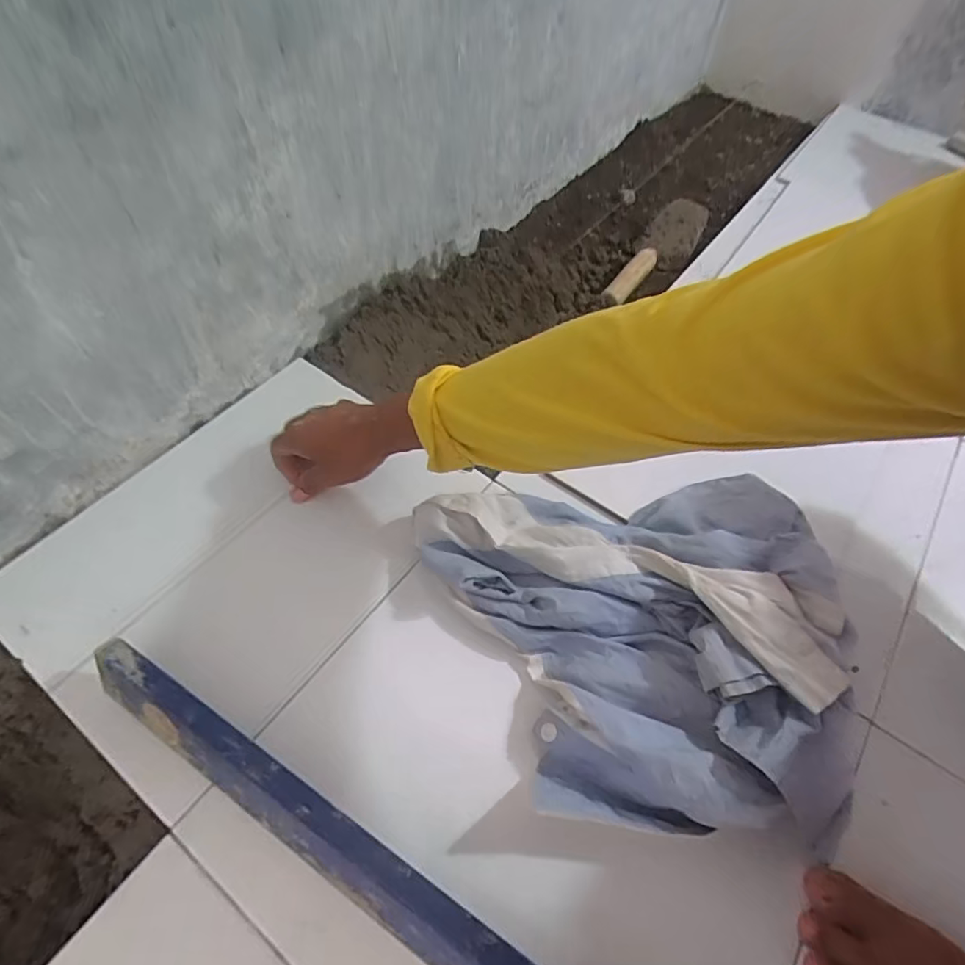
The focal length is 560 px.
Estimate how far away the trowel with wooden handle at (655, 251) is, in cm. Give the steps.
Edges: (692, 200), (617, 305)
Actual span ≈ 20.4 cm
Span in the image = √((692 - 617)² + (305 - 200)²) = 129 px
Distance = focal length · actual span / span in the image = 560 · 20.4 / 129 = 88.6 cm
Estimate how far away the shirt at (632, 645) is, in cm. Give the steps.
Edges: (421, 559), (830, 559)
Actual span ≈ 34.3 cm
Span in the image = 830 - 421 = 409 px
Distance = focal length · actual span / span in the image = 560 · 34.3 / 409 = 47.0 cm
